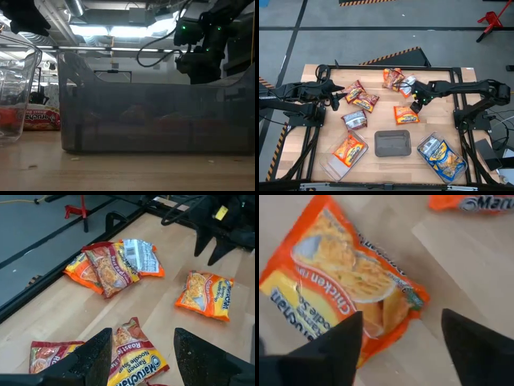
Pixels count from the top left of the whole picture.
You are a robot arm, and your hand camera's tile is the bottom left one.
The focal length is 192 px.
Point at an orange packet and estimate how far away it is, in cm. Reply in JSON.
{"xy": [206, 295], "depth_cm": 44.6}
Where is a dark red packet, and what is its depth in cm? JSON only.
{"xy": [132, 362], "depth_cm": 30.9}
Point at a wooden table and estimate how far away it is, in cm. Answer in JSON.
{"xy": [52, 311], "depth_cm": 41.0}
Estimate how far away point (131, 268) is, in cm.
46.9
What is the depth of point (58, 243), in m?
1.98
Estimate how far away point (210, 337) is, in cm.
40.4
